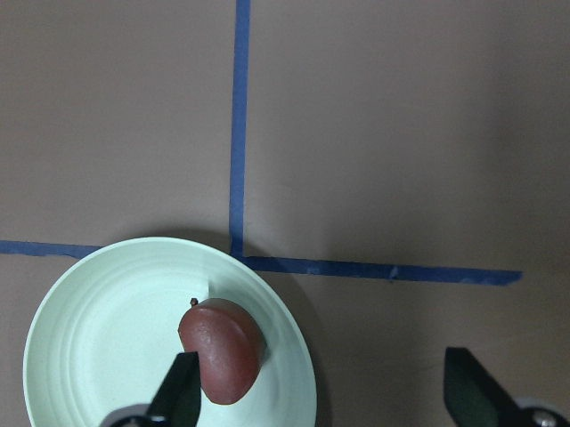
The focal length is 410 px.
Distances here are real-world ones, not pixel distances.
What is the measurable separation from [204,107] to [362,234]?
0.455ft

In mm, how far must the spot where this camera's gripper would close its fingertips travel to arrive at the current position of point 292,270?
122

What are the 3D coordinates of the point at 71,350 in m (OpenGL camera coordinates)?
(-0.153, -0.096, -0.292)

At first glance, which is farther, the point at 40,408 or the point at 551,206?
the point at 40,408

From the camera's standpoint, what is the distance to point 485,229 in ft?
0.87

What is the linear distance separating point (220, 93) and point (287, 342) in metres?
0.17

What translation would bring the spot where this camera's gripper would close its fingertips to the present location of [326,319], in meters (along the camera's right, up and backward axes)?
(0.014, -0.013, -0.118)

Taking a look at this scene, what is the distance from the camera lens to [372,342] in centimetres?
27.5

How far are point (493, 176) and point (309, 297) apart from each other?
0.14 meters

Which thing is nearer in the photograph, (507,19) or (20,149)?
(507,19)

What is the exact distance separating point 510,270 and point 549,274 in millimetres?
23

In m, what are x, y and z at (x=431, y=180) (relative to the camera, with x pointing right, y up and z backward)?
(0.093, 0.023, -0.267)

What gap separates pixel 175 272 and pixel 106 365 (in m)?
0.09

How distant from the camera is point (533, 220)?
0.853 feet

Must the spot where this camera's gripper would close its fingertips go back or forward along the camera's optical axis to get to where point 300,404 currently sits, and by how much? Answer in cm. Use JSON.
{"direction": "forward", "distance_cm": 10.3}

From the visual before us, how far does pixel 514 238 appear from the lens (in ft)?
0.86

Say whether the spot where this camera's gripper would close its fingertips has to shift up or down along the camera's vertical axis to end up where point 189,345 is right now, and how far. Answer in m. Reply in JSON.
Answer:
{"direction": "down", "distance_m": 0.021}

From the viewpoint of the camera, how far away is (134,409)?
0.29m

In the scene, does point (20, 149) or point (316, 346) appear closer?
point (316, 346)

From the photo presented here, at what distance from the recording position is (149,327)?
29.0 cm

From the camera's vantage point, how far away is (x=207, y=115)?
0.29m

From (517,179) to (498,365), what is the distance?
12.0 cm

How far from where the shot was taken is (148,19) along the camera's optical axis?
11.38 inches

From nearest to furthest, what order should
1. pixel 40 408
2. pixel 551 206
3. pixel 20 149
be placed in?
pixel 551 206 → pixel 40 408 → pixel 20 149

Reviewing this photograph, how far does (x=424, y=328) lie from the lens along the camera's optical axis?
27.1 cm

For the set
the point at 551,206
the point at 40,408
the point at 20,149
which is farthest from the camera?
the point at 20,149

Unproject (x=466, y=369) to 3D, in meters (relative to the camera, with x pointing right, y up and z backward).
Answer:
(0.057, -0.049, -0.131)
